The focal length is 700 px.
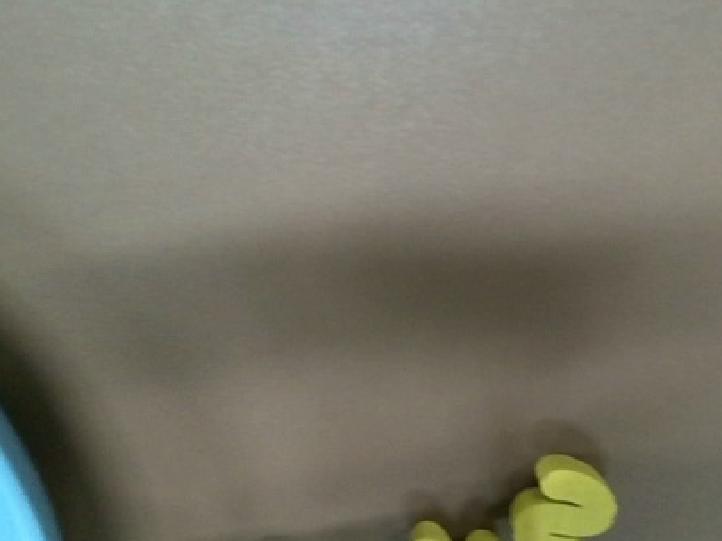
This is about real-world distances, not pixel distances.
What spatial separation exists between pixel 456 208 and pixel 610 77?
0.131ft

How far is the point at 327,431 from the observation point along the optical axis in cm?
15.7

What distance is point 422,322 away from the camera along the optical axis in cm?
15.0

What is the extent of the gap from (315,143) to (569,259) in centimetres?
5.8

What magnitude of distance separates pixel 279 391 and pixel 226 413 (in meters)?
0.01

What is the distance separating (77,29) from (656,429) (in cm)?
14.8

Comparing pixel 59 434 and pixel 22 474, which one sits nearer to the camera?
pixel 22 474

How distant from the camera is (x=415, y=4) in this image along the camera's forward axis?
13.9cm

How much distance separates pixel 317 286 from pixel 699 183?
0.08 metres

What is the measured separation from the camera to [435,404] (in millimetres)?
153

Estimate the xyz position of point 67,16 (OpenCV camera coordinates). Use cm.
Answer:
(-5.7, -4.9, 14.5)

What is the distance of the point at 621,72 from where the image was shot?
137mm

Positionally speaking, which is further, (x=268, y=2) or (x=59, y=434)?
(x=59, y=434)

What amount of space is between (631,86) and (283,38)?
70 millimetres

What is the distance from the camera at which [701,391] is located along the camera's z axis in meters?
0.15

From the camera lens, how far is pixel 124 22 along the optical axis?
14.4cm

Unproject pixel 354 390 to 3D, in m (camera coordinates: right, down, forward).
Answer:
(-0.001, 0.027, 0.154)

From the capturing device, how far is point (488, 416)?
15.3 cm

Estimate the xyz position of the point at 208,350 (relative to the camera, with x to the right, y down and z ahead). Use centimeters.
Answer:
(-3.3, 1.8, 15.5)

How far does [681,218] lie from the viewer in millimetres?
141
